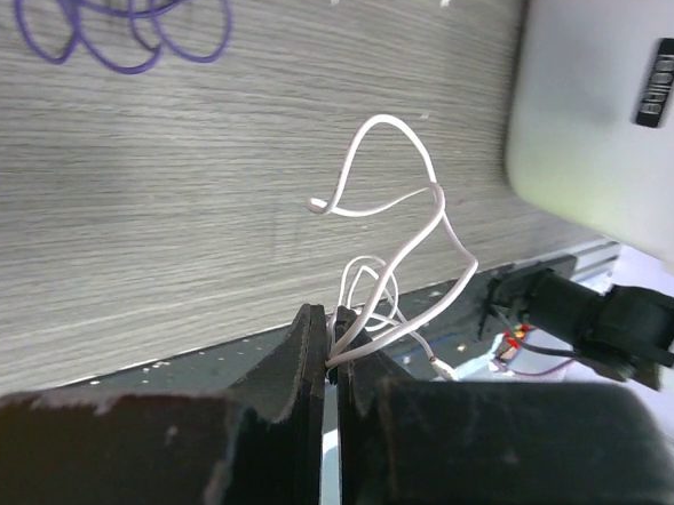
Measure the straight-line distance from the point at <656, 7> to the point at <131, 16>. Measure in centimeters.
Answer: Around 25.2 centimeters.
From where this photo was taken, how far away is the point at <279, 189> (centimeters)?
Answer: Close to 22.6 centimeters.
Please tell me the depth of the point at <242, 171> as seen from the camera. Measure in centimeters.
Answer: Roughly 20.8 centimeters from the viewpoint.
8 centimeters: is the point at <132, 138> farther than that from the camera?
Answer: yes
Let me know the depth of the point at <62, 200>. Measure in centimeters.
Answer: 16.3 centimeters, roughly.
